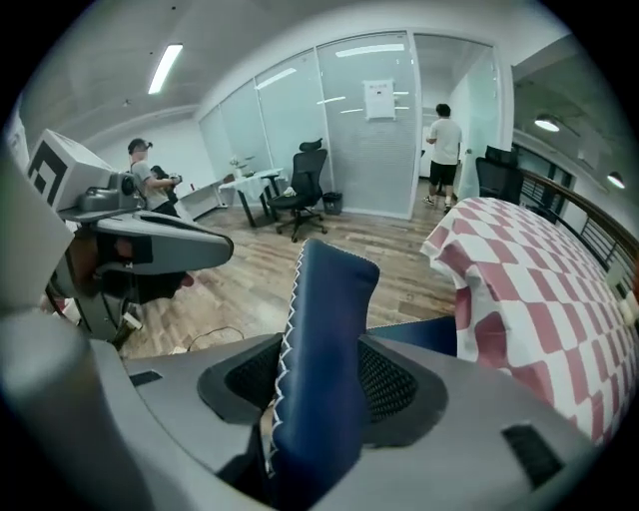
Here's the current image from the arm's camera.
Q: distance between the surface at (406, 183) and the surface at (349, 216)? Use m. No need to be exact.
Straight line: 0.88 meters.
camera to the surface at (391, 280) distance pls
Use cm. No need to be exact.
About 111 centimeters from the camera.
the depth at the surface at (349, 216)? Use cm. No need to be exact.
The camera is 211 centimeters from the surface at (349, 216).
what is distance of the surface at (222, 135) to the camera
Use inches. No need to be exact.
Estimated at 88 inches.
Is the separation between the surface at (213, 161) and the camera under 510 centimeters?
yes
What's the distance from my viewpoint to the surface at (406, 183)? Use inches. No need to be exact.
I'd say 63 inches.
